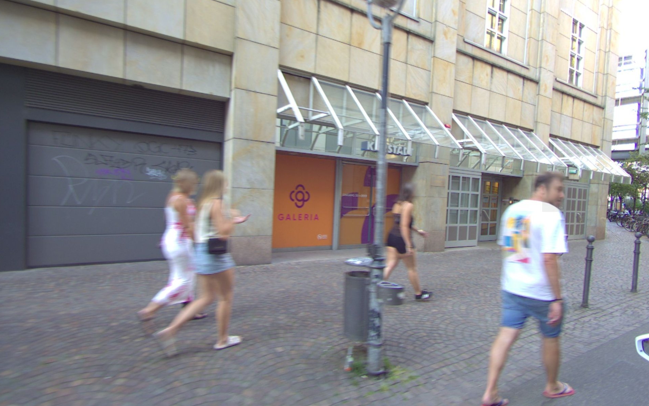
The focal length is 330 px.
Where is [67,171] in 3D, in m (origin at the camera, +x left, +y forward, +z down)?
(4.34, 5.70, -0.51)

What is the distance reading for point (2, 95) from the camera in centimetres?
515

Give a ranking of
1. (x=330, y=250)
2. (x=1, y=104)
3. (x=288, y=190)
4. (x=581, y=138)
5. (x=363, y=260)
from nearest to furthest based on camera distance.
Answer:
(x=1, y=104)
(x=363, y=260)
(x=288, y=190)
(x=330, y=250)
(x=581, y=138)

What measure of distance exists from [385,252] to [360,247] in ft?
13.8

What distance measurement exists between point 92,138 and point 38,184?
1065 millimetres

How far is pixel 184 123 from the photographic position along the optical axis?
6.45 m

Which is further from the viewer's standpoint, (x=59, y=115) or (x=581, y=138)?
(x=581, y=138)

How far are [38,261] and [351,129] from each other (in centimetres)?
653

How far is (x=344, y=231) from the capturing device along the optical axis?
894cm

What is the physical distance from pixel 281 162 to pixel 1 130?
4.81 meters

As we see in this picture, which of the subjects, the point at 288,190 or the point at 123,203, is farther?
the point at 288,190

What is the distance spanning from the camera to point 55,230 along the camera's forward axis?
5649mm

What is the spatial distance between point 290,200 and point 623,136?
96.0ft

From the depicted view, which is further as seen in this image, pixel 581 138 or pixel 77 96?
pixel 581 138

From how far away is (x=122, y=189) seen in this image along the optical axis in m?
6.16

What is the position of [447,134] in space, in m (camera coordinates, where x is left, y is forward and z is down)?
(-3.04, 8.26, -1.62)

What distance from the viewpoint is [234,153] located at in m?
6.30

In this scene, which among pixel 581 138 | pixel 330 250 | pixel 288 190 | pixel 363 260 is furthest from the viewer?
pixel 581 138

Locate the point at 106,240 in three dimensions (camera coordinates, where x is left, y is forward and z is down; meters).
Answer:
(3.90, 6.03, 0.66)

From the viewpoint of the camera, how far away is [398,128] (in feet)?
24.0

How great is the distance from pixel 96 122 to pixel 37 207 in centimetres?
162

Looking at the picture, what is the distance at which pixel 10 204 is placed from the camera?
527 cm

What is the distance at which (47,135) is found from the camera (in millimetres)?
5545
